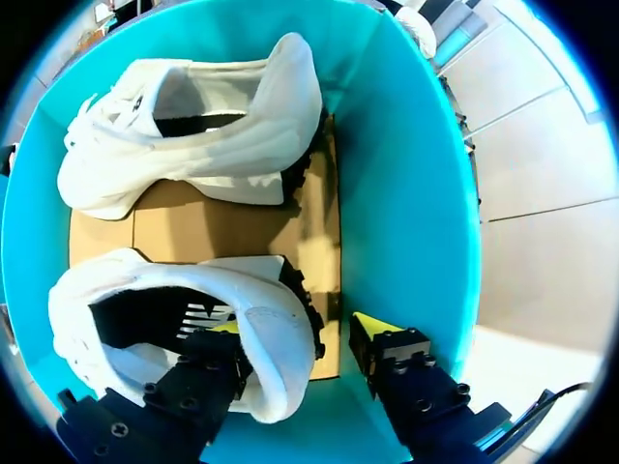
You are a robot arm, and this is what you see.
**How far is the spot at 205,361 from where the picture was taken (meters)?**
0.064 meters

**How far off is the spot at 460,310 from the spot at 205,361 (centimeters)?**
10.1 centimeters

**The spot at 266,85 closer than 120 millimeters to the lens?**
yes

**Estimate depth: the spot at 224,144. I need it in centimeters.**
9.1 centimeters

